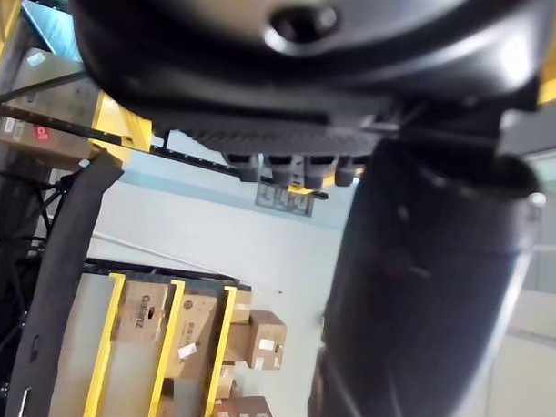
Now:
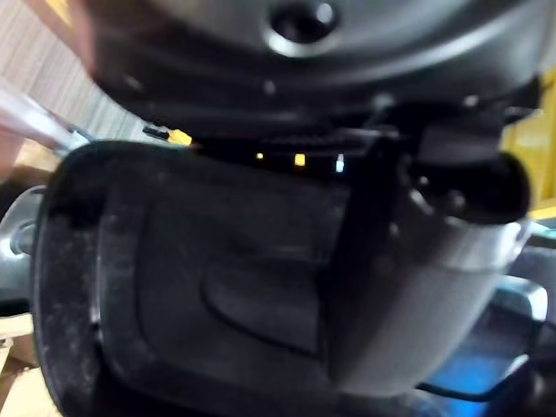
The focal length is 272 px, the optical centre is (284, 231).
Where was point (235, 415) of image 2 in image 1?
out of view
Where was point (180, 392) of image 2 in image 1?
out of view
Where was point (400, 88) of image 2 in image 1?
on the gripper
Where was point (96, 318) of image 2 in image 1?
out of view
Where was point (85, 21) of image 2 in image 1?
moved
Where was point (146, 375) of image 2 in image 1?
out of view
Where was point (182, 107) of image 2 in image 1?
on the gripper
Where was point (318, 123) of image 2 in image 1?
on the gripper
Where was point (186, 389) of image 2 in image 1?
out of view
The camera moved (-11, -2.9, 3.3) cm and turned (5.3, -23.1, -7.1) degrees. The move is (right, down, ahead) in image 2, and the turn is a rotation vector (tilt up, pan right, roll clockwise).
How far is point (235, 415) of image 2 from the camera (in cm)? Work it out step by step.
Match in image 1: out of view, so can't triangulate
Depth ≈ 10.6 cm
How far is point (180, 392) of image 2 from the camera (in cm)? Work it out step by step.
Match in image 1: out of view, so can't triangulate
Depth ≈ 10.6 cm
